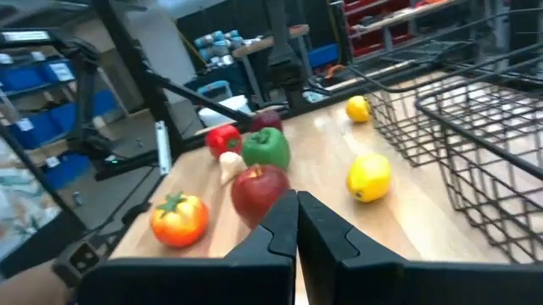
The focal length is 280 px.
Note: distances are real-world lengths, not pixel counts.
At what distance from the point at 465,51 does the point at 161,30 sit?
4.61m

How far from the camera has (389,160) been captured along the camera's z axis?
1.352ft

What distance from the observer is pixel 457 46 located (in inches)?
26.41

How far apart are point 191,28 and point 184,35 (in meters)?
0.15

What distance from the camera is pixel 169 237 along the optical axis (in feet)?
1.19

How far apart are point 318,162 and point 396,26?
11.554 ft

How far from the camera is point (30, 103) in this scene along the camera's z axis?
122.03 inches

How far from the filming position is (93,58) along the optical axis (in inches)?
31.36

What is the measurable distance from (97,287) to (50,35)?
98.0 cm

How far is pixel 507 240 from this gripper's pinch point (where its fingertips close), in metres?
0.24

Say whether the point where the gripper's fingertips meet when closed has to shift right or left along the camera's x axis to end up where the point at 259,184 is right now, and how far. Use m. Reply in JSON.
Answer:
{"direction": "left", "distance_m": 0.026}

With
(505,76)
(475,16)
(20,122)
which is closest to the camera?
(505,76)

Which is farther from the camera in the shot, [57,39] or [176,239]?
[57,39]

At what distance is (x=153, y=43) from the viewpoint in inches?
173.54

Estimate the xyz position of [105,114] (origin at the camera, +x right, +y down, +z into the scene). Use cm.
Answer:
(-254.1, -60.7, 414.1)

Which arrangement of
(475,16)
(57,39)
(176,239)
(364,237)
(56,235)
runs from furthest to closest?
(475,16), (56,235), (57,39), (176,239), (364,237)

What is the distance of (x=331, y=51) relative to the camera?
367.1cm

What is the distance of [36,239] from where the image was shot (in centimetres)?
203.9

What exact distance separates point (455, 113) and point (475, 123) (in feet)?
0.17

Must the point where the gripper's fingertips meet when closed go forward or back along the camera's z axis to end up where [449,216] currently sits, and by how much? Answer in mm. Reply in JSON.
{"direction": "forward", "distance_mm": 176}

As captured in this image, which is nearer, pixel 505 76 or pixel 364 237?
pixel 364 237

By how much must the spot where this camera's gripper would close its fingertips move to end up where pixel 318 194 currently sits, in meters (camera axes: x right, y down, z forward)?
(0.055, 0.039, 0.286)

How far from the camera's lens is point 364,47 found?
3561 mm

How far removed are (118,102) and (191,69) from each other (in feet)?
4.14

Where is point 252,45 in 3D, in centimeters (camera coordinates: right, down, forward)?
(-21.5, -114.5, 286.4)

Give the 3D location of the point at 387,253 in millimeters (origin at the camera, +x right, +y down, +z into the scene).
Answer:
(26, 22, 61)
